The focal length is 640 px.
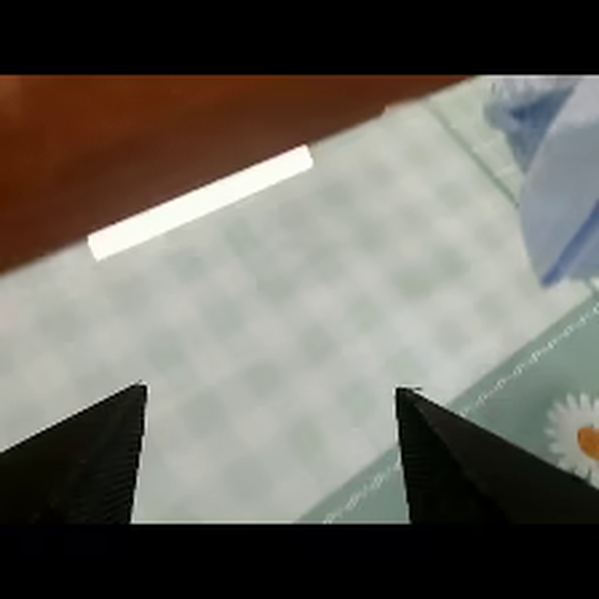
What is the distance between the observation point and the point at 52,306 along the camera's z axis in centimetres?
68.4

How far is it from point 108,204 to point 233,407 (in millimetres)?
285

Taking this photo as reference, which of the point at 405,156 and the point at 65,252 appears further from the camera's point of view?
the point at 405,156

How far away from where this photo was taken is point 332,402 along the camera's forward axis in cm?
70.9

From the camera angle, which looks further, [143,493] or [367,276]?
[367,276]

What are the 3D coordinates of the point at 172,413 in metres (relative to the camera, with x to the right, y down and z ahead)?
(-0.109, 0.106, 0.660)

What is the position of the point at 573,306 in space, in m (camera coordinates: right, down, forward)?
(0.397, -0.005, 0.865)

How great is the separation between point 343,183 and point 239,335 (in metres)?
0.281

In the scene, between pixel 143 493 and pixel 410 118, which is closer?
pixel 143 493

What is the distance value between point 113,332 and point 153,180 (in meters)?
0.206

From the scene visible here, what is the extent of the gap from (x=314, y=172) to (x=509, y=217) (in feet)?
0.951

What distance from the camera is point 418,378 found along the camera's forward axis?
750 mm

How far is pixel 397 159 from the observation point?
913mm

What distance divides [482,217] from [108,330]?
53.7 centimetres

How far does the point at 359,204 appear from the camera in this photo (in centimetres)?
85.6

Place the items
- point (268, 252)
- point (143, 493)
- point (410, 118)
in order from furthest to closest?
point (410, 118), point (268, 252), point (143, 493)

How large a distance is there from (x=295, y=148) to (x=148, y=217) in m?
0.238

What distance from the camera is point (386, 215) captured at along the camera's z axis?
33.84 inches

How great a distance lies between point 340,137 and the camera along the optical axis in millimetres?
910

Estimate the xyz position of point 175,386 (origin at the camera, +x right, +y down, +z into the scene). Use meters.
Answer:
(-0.109, 0.080, 0.674)

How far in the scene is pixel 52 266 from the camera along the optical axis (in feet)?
2.319

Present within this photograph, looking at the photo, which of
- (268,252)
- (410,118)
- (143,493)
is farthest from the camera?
(410,118)

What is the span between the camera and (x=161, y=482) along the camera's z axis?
0.624 meters
